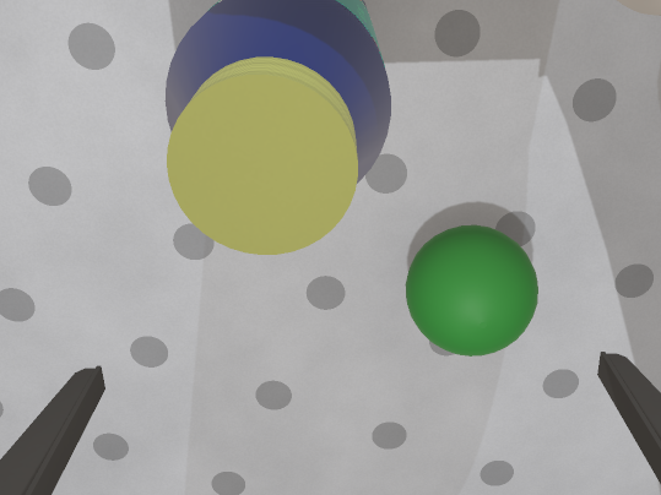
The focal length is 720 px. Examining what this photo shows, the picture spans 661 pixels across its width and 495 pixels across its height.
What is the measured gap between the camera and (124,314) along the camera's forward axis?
0.264 m

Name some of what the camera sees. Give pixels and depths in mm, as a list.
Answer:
- ball (471, 290): 213 mm
- bottle (276, 108): 109 mm

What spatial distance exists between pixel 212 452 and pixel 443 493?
0.322 feet

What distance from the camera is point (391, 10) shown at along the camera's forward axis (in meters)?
0.216

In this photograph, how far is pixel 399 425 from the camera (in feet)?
0.938

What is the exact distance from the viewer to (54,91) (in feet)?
0.748

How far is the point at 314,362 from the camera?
0.273 m

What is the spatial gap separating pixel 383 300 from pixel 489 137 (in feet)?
0.229

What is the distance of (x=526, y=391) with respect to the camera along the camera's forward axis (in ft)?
0.913

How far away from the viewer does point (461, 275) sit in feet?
0.704

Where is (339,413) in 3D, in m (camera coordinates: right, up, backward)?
(0.004, -0.066, -0.283)

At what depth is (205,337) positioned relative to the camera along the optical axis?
0.879ft

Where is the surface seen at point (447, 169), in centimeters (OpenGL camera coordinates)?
(3.9, 2.6, -23.8)
